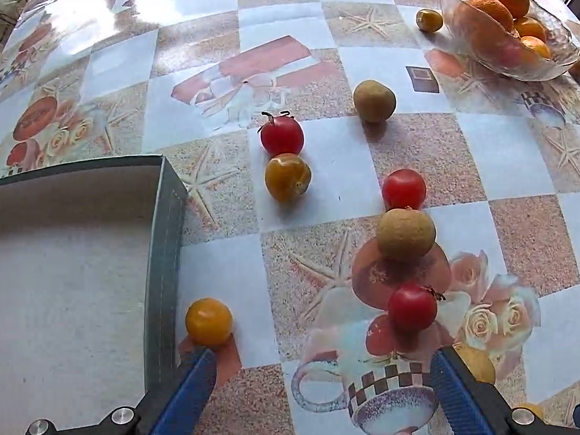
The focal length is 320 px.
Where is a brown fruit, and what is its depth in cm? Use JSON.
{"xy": [405, 232], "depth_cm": 13.8}
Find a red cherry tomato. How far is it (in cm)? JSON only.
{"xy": [282, 135], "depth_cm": 15.1}
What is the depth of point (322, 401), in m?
0.143
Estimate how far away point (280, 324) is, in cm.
15.0
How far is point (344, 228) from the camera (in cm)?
16.1
